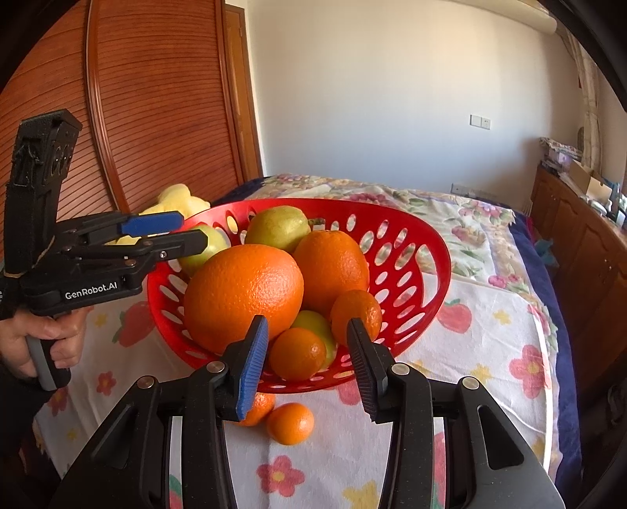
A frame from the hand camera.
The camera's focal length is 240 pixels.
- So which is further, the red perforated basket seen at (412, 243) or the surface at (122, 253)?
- The red perforated basket seen at (412, 243)
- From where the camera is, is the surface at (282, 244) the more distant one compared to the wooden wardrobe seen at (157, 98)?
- No
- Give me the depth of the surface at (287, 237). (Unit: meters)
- 0.234 m
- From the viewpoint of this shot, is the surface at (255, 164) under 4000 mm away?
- Yes
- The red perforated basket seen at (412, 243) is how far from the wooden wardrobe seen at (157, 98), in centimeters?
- 101.8 cm
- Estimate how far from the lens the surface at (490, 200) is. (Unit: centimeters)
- 153.7 cm
